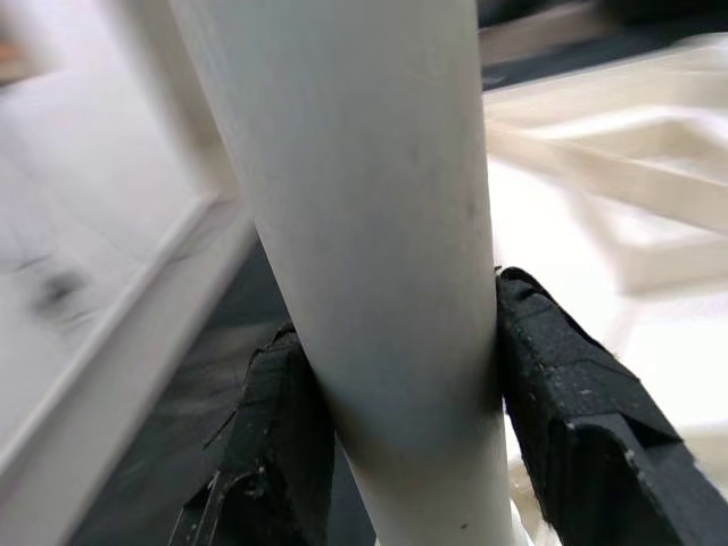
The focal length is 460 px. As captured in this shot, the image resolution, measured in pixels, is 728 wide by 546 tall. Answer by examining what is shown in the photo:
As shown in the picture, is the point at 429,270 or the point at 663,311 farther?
the point at 663,311

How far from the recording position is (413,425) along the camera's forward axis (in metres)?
0.074

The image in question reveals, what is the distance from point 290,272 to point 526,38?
3.093 feet

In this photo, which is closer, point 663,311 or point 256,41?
point 256,41

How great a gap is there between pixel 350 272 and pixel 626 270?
27.7cm

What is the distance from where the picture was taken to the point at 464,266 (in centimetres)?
6.5

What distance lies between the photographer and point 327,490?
0.081 m

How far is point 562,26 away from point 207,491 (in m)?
0.990

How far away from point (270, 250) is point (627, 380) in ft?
0.172

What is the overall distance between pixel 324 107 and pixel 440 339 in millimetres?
36

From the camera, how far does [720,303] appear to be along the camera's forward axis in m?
0.254

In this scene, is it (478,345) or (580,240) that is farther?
(580,240)

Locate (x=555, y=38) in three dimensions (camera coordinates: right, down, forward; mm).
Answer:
(345, -411, 824)

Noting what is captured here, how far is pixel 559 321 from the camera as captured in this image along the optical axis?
0.072m

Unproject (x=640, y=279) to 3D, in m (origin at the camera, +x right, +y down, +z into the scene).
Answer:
(0.168, 0.008, 0.276)

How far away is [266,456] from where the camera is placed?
0.198 ft

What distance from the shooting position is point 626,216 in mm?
337

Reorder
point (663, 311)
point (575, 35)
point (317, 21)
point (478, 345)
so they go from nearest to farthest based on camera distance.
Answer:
point (317, 21) → point (478, 345) → point (663, 311) → point (575, 35)

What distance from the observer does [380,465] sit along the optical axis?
81mm

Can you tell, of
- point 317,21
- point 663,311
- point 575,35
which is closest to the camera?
point 317,21

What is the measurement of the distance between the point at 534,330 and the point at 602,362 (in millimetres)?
11

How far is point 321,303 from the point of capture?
0.066 meters

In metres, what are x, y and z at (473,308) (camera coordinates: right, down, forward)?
(0.016, 0.006, 0.069)
